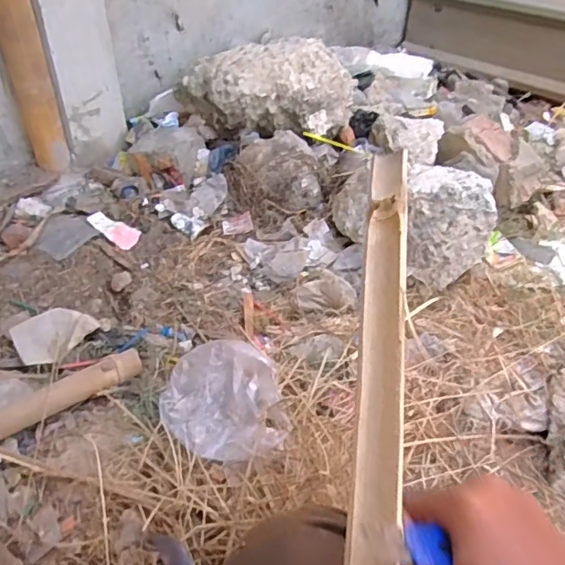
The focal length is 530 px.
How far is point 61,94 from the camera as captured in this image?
1.314m

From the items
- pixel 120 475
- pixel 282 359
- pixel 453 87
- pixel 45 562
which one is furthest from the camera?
pixel 453 87

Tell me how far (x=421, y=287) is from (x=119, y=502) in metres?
0.739

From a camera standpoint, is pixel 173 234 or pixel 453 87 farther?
pixel 453 87

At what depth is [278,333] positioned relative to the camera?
3.476 ft

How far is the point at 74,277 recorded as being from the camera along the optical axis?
1.155 metres

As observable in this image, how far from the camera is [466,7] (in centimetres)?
186.3

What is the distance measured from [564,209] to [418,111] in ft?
1.766

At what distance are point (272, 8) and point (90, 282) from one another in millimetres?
1086

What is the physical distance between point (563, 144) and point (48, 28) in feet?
4.802

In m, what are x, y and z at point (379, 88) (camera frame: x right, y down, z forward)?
(0.308, -0.615, 1.688)

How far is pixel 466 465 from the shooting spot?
874mm

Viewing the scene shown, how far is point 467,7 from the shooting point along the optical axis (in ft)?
6.098

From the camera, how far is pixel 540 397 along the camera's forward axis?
959 millimetres

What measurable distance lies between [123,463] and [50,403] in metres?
0.170

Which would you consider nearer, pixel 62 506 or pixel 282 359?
pixel 62 506

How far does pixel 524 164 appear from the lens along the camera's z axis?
1.324 metres

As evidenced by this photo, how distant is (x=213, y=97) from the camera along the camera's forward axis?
1.364 meters

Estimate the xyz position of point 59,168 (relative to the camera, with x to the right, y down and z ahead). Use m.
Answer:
(-0.591, -0.302, 1.411)

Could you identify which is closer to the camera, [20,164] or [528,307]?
[528,307]

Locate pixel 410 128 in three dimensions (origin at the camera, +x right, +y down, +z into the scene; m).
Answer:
(0.336, -0.406, 1.403)

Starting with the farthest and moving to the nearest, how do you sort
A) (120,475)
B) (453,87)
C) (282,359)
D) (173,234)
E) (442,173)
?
(453,87) → (173,234) → (442,173) → (282,359) → (120,475)

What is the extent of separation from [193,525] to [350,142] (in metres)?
1.034
